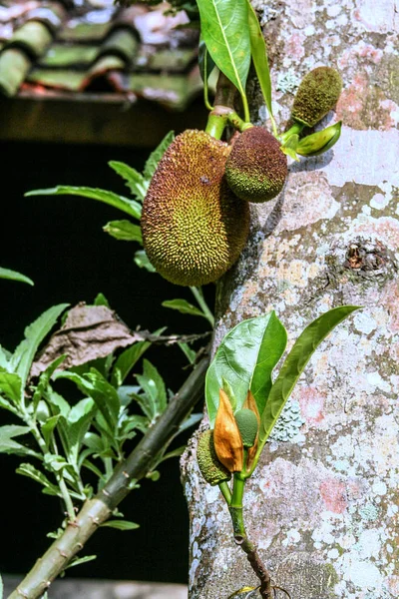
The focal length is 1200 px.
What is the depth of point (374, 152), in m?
1.149
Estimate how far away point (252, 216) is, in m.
1.167
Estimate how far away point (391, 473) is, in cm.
104.6
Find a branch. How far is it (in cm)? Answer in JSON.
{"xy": [114, 489], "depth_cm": 135.4}
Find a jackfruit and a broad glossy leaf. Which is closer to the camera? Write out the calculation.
Jackfruit: pixel (194, 212), depth ≈ 116.5 cm
Broad glossy leaf: pixel (298, 364), depth ≈ 97.3 cm
Compare the depths: 97.3 < 116.5
Closer: broad glossy leaf
